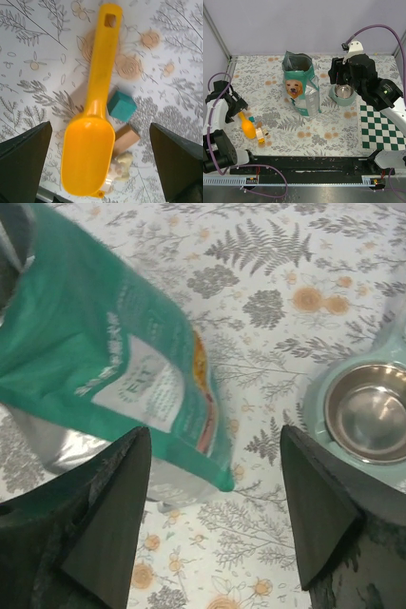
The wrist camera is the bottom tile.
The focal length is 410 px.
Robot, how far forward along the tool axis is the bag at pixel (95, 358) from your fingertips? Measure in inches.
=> 2.7 in
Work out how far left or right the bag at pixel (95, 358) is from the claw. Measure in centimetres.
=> 6.4 cm left
